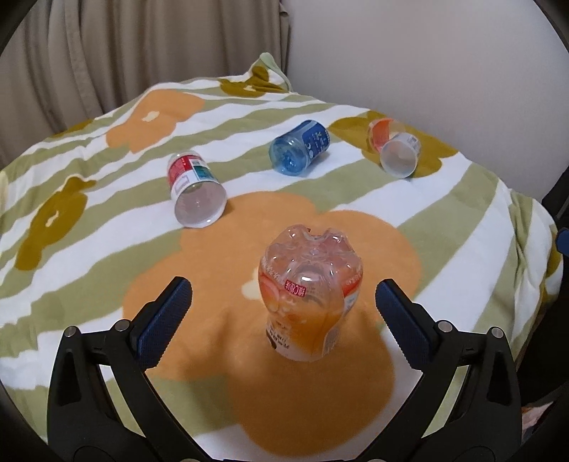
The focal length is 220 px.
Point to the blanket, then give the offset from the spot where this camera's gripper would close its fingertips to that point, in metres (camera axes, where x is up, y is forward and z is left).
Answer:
(462,220), offset (0.036, 0.148, -0.307)

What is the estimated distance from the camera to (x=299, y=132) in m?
0.328

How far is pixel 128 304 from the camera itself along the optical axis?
0.184 metres

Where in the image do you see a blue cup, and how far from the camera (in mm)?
[301, 147], 322 mm

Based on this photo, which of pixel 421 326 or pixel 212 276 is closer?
pixel 421 326

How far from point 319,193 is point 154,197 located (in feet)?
0.861

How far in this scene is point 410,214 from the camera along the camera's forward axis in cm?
28.9

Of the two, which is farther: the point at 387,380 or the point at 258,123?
the point at 258,123

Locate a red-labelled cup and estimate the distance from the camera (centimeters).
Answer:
(193,189), 24.1 centimeters

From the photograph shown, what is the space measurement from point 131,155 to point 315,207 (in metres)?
0.440

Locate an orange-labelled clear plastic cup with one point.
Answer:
[311, 296]

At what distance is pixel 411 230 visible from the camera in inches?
10.53

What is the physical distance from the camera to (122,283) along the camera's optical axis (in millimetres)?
201

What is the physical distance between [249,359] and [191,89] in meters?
0.738

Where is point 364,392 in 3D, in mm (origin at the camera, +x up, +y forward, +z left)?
(-138, 128, -67)

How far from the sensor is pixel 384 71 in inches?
22.24

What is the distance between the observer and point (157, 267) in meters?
0.223

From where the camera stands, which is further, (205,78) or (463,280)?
(205,78)

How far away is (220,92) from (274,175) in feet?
1.488

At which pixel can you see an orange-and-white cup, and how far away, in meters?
(395, 147), 0.304 meters

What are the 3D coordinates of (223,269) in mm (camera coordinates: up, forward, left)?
(-51, 226, 63)

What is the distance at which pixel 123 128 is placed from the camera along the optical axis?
1.514 feet
